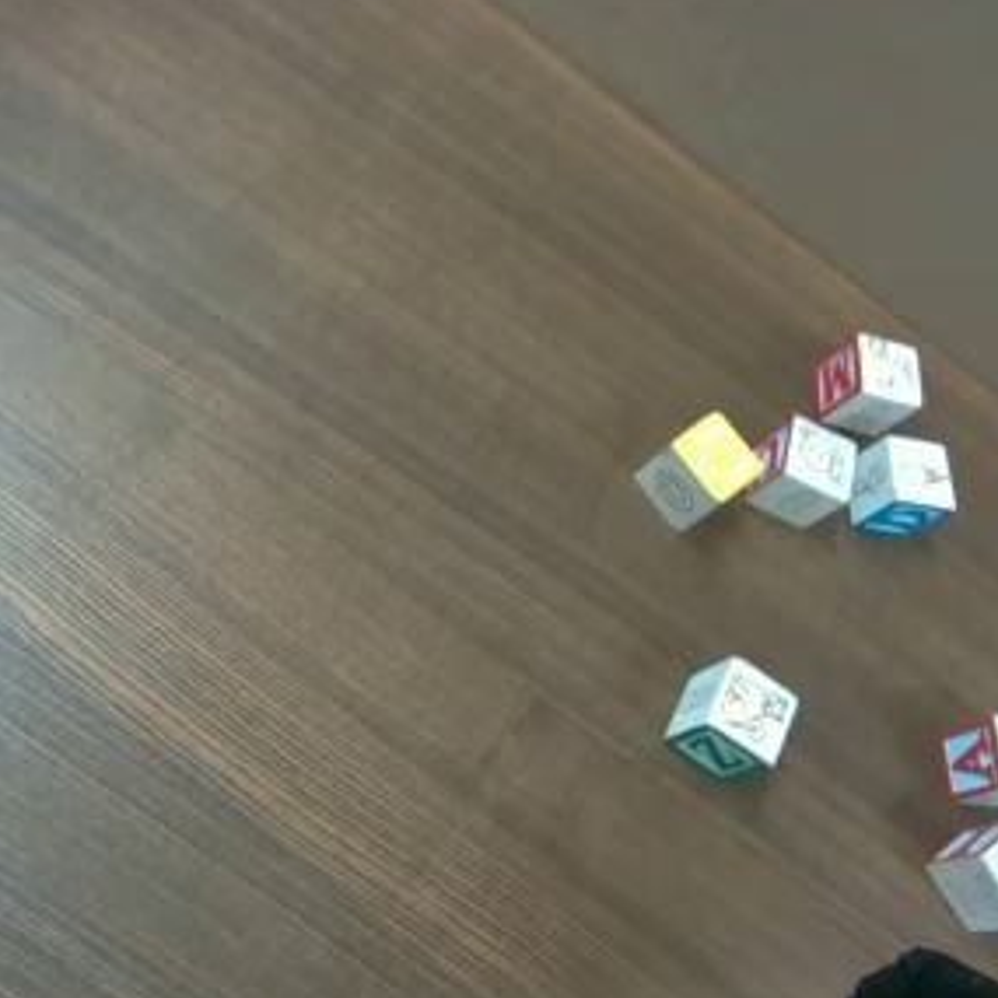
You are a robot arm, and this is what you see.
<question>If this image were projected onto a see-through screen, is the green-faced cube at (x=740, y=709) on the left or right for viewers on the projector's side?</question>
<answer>right</answer>
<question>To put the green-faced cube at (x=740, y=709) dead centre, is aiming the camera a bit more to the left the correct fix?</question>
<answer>no</answer>
